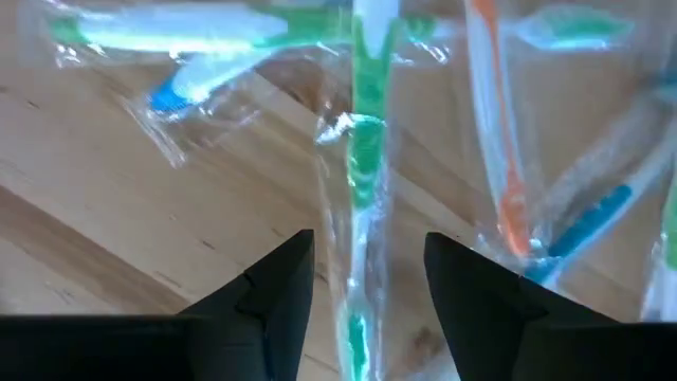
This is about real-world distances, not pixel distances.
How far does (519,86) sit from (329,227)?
85mm

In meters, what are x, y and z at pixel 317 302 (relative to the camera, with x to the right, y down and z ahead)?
(-0.009, 0.042, 0.133)

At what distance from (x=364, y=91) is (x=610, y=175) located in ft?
0.313

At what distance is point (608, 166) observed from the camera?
0.407ft

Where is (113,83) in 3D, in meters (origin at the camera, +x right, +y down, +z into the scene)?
(-0.081, -0.040, 0.122)

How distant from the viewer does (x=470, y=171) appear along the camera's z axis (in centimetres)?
12.7

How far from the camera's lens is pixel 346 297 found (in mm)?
132

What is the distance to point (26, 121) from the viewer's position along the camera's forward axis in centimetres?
12.3

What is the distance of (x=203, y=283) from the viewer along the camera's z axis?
5.17 inches

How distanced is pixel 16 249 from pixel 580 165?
0.700 ft

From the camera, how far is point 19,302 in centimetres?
13.1

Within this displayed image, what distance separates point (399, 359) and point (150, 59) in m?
0.146

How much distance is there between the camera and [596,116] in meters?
0.123

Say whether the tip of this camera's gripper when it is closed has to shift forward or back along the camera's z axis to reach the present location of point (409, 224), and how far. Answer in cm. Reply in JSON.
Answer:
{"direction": "forward", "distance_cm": 2.0}

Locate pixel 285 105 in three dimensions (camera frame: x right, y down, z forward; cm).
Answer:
(-2.0, -3.2, 12.3)

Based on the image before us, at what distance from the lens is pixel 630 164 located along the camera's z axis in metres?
0.123

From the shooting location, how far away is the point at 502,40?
118 millimetres

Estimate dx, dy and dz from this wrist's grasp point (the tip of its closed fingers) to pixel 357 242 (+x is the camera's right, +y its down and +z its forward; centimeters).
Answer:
(-0.4, -0.1, 1.9)

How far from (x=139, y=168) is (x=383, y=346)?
11.5 cm

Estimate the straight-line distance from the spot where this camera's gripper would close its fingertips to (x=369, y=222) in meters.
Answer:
0.020

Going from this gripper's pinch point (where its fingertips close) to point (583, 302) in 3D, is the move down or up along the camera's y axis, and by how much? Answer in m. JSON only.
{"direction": "down", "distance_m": 0.023}

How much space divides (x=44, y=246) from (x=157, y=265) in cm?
4.3
